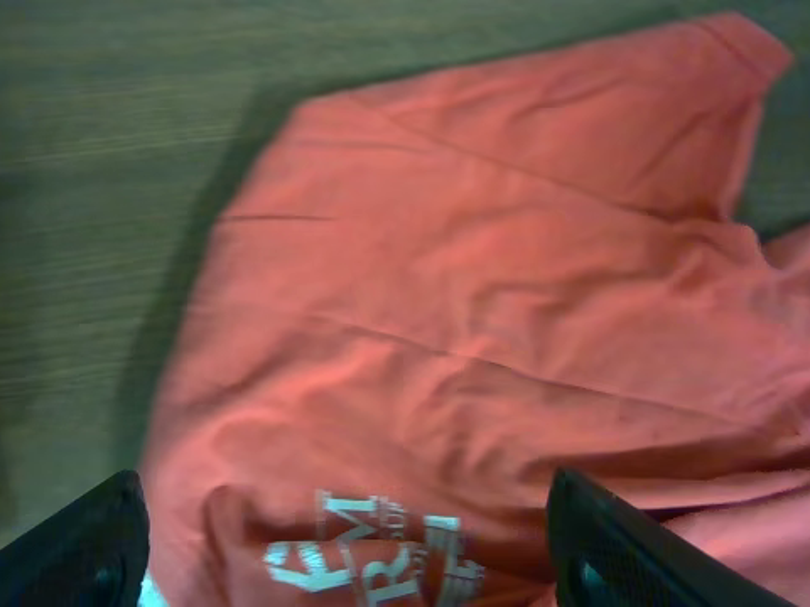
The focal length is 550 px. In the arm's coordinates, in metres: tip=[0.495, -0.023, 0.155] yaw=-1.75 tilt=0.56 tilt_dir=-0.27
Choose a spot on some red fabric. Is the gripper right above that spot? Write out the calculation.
Red fabric: pixel (493, 309)
Spot straight below the gripper: (328, 412)
Error right in the image ≈ 0.080 m
Error up in the image ≈ 0.049 m
Image right, in the arm's axes = (cos(yaw), sin(yaw)) = (cos(-1.75), sin(-1.75)) = (-0.178, -0.984)
Image up, in the arm's axes = (-sin(yaw), cos(yaw)) = (0.984, -0.178)
Move = error right × image right + error up × image up = 0.080 × (-0.178, -0.984) + 0.049 × (0.984, -0.178) = (0.034, -0.087) m
New position = tip + move = (0.495, -0.023) + (0.034, -0.087) = (0.529, -0.110) m
Length of the move = √(0.034² + (-0.087)²) = 0.093 m
Lined up (within 0.02 m)? 0.093 ≥ 0.02, so no
